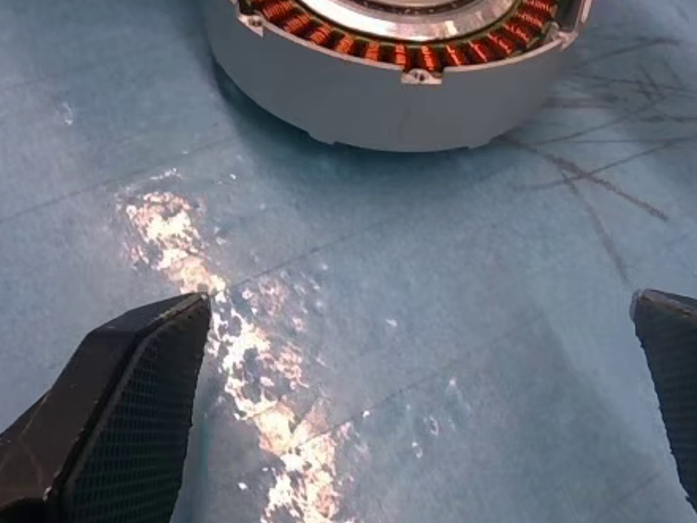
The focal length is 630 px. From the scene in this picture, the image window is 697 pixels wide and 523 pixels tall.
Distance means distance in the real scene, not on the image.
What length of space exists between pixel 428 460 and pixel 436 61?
84mm

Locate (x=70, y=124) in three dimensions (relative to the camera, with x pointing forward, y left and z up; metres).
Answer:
(0.153, 0.068, 0.034)

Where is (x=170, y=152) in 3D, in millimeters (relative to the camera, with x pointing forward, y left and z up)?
(151, 43, 26)

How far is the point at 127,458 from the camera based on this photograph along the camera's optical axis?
0.071 meters

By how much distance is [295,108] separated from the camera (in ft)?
0.459

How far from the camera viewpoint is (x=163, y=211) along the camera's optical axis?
0.469 feet

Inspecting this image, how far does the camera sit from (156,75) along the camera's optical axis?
163 mm

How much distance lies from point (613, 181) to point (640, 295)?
2.63 inches

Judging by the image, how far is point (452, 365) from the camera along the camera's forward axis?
132 millimetres

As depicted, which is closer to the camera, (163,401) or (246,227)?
(163,401)

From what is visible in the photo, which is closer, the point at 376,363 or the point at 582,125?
the point at 376,363

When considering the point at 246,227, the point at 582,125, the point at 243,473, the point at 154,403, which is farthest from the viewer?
the point at 582,125

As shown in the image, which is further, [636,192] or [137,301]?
[636,192]

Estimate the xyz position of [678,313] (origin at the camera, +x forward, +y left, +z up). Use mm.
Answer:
(89, -47, -7)

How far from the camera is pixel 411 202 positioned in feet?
0.492

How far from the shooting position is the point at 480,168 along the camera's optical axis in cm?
15.7

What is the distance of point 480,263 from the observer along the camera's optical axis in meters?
0.144

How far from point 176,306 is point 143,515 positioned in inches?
1.14

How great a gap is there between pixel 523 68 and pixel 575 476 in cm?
8.3

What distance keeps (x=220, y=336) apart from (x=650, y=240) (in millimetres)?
104

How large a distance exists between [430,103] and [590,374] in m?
0.067

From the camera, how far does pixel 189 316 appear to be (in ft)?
0.301

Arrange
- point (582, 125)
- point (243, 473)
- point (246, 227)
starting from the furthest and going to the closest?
point (582, 125)
point (246, 227)
point (243, 473)
